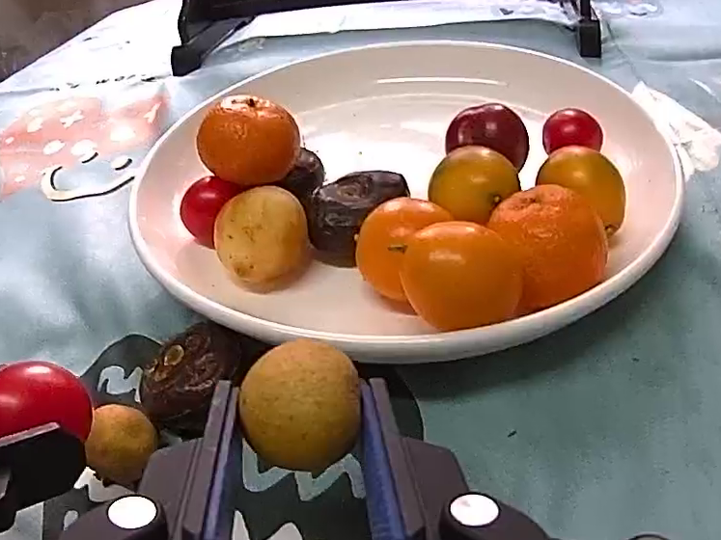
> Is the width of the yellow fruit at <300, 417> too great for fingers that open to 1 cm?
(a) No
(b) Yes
b
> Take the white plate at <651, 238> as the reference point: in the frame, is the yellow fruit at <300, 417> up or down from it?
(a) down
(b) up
a
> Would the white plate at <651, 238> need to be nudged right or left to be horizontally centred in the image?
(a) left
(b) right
a
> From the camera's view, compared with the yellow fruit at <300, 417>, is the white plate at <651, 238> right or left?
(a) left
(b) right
b
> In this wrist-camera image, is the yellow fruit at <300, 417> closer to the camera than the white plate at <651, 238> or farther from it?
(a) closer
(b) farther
a
